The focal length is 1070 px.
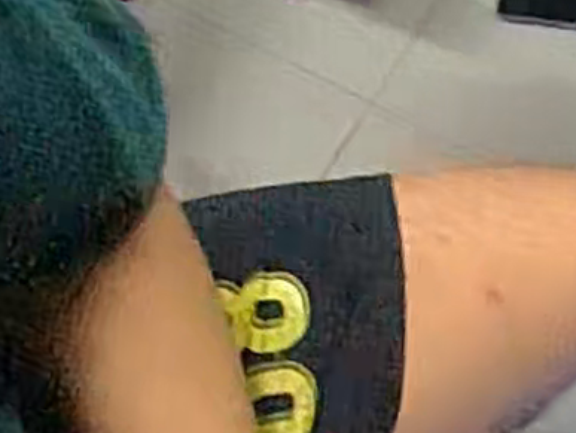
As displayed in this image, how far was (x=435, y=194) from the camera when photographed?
0.530m

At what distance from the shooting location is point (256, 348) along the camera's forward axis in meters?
0.496

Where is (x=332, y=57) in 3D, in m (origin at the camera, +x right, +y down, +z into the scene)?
(0.053, -0.188, 1.254)

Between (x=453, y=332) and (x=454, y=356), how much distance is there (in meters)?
0.012

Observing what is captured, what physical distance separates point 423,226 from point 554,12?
2.476 feet

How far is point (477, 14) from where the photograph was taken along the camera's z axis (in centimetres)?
120.6

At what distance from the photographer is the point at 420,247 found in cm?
52.5

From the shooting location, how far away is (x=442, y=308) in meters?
0.519

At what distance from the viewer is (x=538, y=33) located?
120.3 cm

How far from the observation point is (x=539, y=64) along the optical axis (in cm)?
119.3

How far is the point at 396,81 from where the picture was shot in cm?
124.2

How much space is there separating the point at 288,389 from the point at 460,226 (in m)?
0.116

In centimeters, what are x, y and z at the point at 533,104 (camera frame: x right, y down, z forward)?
(28.0, -12.7, 119.5)

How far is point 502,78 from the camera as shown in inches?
47.08

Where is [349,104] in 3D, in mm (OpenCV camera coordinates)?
(73, -134, 1278)

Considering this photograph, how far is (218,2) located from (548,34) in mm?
390
